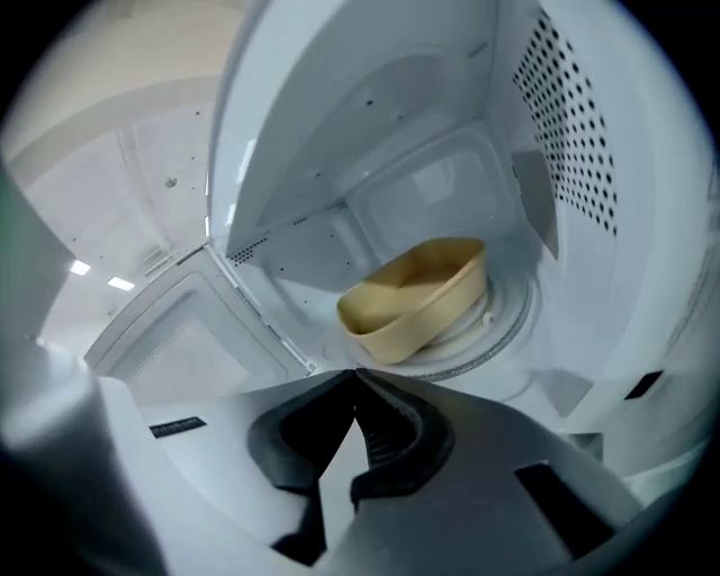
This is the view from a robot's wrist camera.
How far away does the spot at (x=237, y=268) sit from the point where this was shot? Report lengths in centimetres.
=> About 19.6 cm.
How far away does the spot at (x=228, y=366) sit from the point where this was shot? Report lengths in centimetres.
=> About 18.4 cm.
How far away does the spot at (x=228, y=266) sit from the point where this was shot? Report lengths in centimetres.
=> About 18.8 cm.
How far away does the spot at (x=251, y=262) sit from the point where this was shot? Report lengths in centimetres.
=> About 21.2 cm.
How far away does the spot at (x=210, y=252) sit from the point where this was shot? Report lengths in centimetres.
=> About 17.4 cm.
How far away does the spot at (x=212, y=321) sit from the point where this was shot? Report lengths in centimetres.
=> About 17.4 cm.
